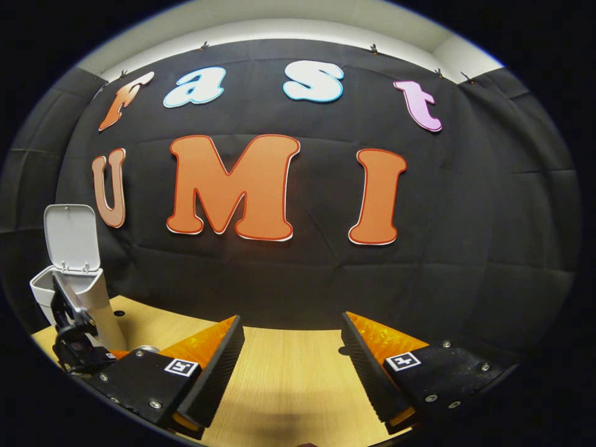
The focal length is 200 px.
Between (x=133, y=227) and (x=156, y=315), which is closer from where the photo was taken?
(x=133, y=227)

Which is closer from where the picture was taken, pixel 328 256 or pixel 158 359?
pixel 158 359

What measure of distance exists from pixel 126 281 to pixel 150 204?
15.00 inches

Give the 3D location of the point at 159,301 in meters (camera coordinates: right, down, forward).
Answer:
(-0.507, 0.327, 0.551)

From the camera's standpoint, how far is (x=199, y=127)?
1.518 ft

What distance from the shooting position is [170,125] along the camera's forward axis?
45.6 centimetres

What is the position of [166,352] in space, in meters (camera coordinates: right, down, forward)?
(-0.073, 0.082, 0.070)

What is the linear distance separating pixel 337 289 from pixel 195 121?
713 millimetres

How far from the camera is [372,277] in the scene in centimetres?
55.3

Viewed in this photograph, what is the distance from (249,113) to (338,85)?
0.980ft

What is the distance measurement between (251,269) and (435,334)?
0.905 metres

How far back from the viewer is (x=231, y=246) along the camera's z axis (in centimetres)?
50.8

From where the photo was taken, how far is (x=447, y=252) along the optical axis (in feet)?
1.807

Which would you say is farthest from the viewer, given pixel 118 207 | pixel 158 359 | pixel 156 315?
pixel 156 315

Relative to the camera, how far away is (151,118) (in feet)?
1.469

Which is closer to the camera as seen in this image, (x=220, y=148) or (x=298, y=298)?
(x=220, y=148)

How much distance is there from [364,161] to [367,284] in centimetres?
40.8

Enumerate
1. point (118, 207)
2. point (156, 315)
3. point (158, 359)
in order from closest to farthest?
point (158, 359) → point (118, 207) → point (156, 315)

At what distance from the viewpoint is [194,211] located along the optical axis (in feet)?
1.583

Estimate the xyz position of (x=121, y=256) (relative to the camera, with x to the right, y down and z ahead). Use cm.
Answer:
(-63.2, 12.9, 49.4)

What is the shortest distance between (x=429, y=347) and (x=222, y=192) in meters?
0.514

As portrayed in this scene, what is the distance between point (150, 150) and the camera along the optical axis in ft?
1.496

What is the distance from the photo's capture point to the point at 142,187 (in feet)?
1.531
